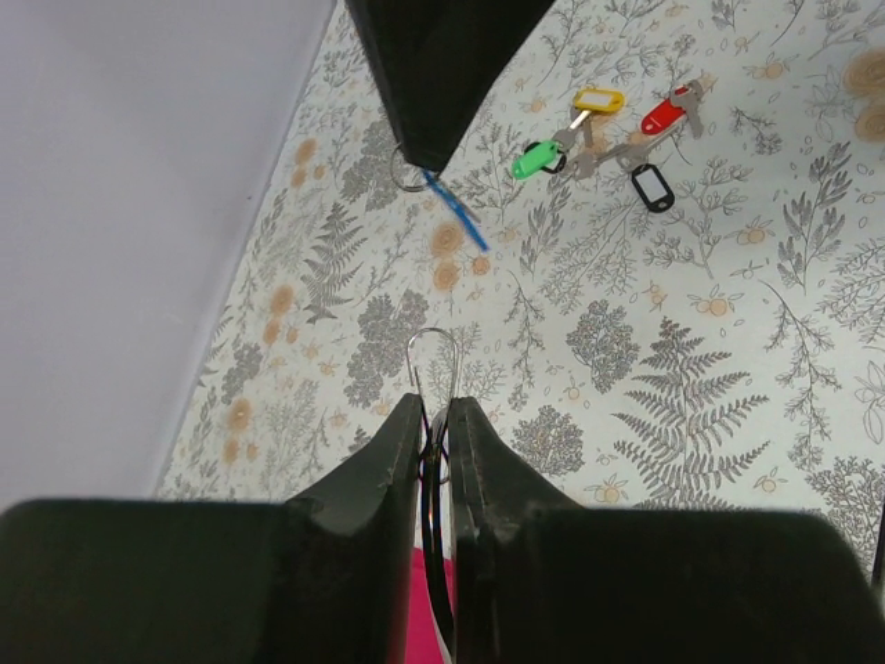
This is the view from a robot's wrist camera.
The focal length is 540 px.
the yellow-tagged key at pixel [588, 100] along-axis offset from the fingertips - 39.7 cm
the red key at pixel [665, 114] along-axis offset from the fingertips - 34.9 cm
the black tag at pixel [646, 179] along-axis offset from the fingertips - 29.9 cm
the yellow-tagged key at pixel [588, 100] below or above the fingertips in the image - Above
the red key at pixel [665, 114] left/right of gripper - Right
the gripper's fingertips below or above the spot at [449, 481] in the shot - Above
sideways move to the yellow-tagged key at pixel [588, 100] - Right 13.4 cm
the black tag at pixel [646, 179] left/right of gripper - Right
